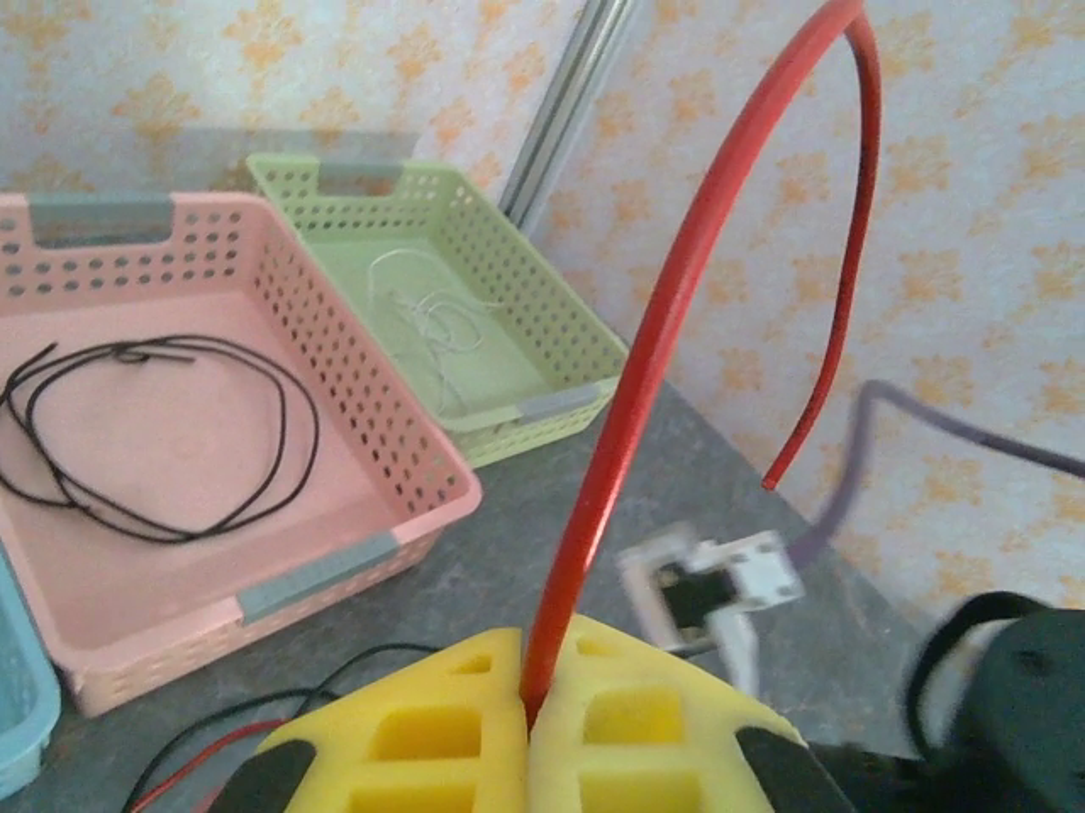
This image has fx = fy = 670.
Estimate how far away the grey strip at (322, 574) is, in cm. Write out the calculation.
Actual span ~ 7.6 cm
Edge pixels: (241, 609), (395, 543)
Span in pixels = sqrt((395 - 241)**2 + (609 - 543)**2) = 168 px
Distance = focal length * actual span / span in pixels = 670 * 7.6 / 168 = 30.3 cm
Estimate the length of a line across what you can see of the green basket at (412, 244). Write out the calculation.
Actual span ~ 29.6 cm
Edge pixels: (356, 165), (571, 433)
Span in pixels = sqrt((571 - 356)**2 + (433 - 165)**2) = 344 px
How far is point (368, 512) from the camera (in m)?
0.434
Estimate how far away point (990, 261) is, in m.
0.538
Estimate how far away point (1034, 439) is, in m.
0.551
